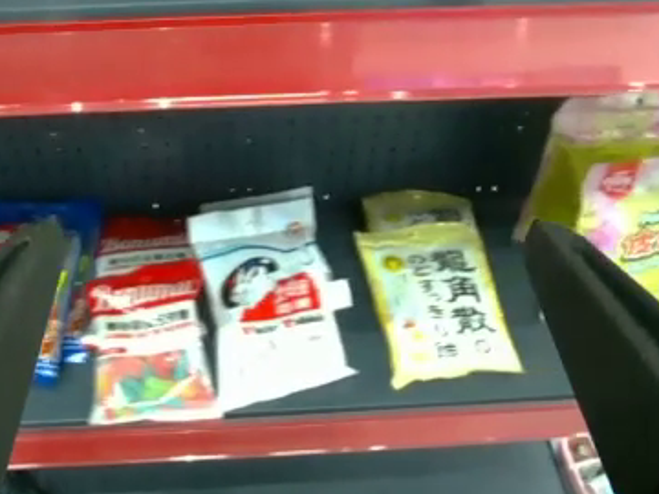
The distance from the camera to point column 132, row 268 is 0.651 m.
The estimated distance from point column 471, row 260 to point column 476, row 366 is 0.129 m.
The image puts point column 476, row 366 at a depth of 0.626 m.
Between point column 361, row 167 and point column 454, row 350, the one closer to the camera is point column 454, row 350.
